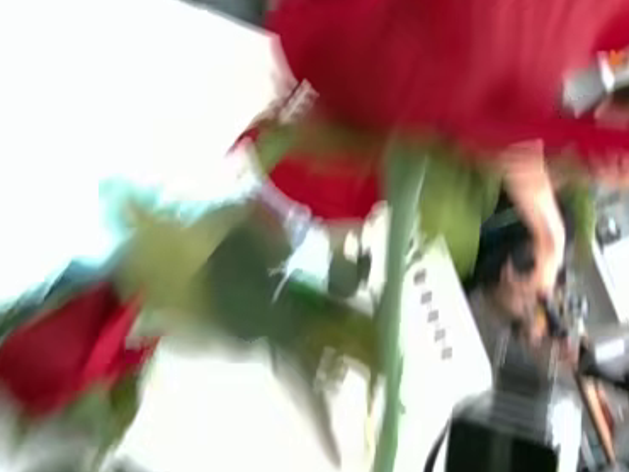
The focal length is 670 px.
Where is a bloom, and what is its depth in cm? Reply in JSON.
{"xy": [45, 365], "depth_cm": 32.3}
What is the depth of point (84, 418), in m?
0.378
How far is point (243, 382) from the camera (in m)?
0.549
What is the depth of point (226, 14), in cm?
223.9
